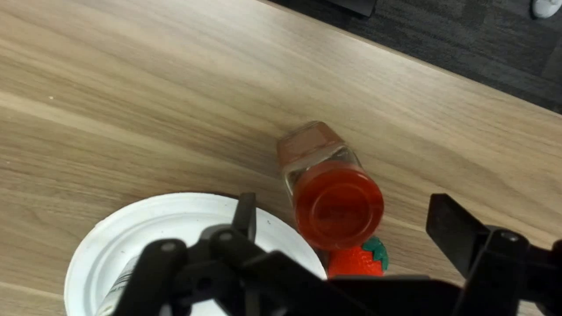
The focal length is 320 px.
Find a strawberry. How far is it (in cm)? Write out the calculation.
Position in the image: (362, 260)
Edge pixels: (329, 258), (387, 256)
Size in the image = sqrt((387 - 329)^2 + (258 - 256)^2) = 58 px
Actual size ≈ 4.5 cm
Distance = focal length * actual size / size in the image = 320 * 4.5 / 58 = 24.8 cm
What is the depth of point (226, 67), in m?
0.235
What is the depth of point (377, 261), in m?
0.244
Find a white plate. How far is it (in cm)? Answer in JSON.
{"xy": [174, 215], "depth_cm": 24.8}
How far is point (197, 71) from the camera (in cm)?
23.4
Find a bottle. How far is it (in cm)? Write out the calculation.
Position in the image: (334, 193)
Edge pixels: (289, 197), (366, 174)
Size in the image = sqrt((366 - 289)^2 + (197 - 174)^2) = 80 px
Actual size ≈ 3.9 cm
Distance = focal length * actual size / size in the image = 320 * 3.9 / 80 = 15.6 cm
